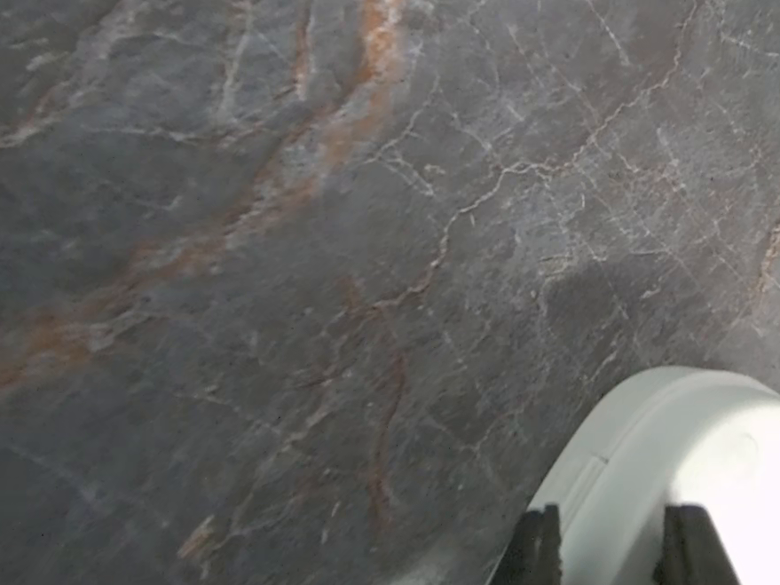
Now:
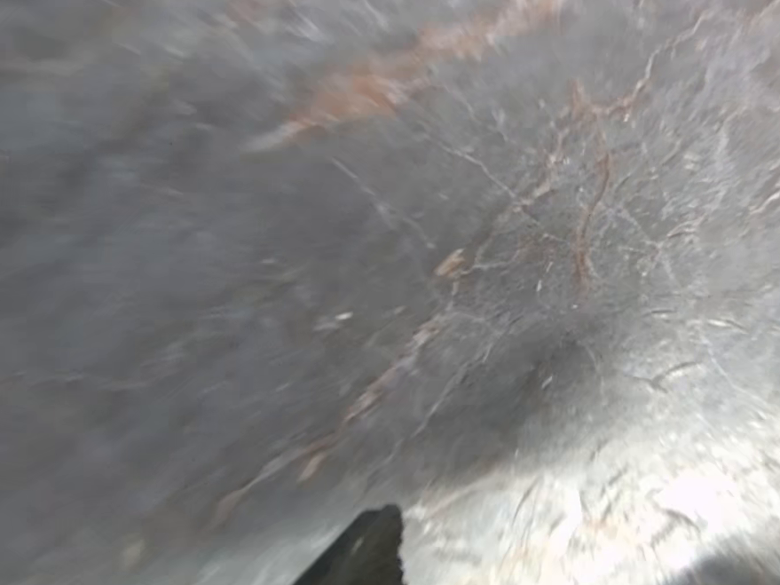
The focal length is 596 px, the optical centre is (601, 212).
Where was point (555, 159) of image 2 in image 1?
[332, 374]
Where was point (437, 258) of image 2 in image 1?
[177, 537]
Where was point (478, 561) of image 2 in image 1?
out of view
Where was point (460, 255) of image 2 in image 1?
[209, 525]
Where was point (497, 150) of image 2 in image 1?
[252, 380]
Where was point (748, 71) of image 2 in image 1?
[565, 223]
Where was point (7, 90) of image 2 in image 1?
out of view
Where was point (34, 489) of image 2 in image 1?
out of view
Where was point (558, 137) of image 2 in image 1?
[334, 347]
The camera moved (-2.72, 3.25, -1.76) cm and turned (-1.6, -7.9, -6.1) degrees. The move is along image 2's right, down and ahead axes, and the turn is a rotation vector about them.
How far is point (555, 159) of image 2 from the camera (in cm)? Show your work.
Match in image 1: (332, 374)
Lens distortion: small, but non-square pixels can throw off triangulation
Depth ≈ 13.8 cm
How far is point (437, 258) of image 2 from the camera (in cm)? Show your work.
Match in image 1: (177, 537)
Lens distortion: small, but non-square pixels can throw off triangulation
Depth ≈ 13.0 cm
